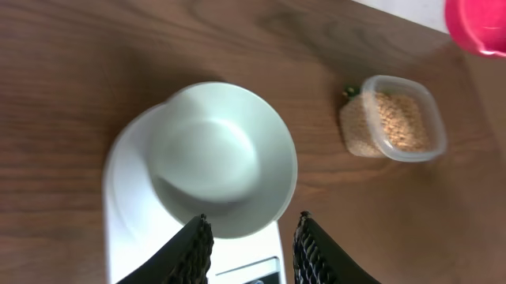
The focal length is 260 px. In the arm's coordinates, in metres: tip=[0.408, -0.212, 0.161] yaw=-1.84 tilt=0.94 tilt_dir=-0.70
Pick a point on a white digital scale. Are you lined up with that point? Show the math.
White digital scale: at (141, 225)
Spot straight below the gripper: (163, 236)
Error right in the image: about -0.024 m
Error up in the image: about 0.008 m
Image right, in the arm's axes = (cos(yaw), sin(yaw)) = (cos(-1.84), sin(-1.84)) = (-0.266, -0.964)
Image up, in the arm's axes = (-sin(yaw), cos(yaw)) = (0.964, -0.266)
Move = error right * image right + error up * image up = -0.024 * (-0.266, -0.964) + 0.008 * (0.964, -0.266) = (0.014, 0.021) m
Target = tip + move = (0.408, -0.212) + (0.014, 0.021) = (0.422, -0.191) m
Distance to move = sqrt(0.014^2 + 0.021^2) = 0.025 m
Lined up (within 0.02 m)? 0.025 >= 0.02, so no
